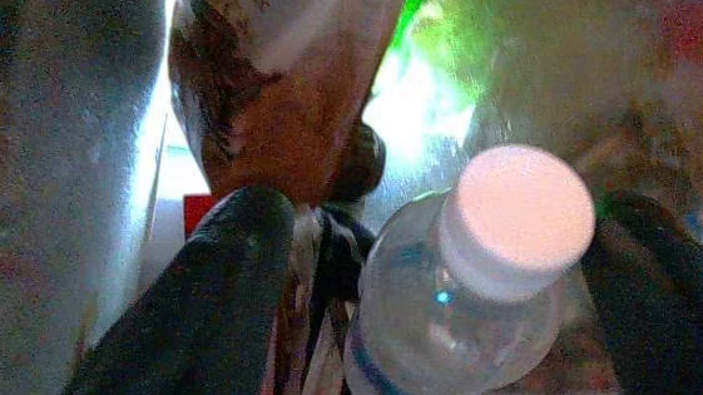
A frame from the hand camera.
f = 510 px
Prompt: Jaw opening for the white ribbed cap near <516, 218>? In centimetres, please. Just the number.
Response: 2.3

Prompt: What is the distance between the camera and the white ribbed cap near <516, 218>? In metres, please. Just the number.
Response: 0.087

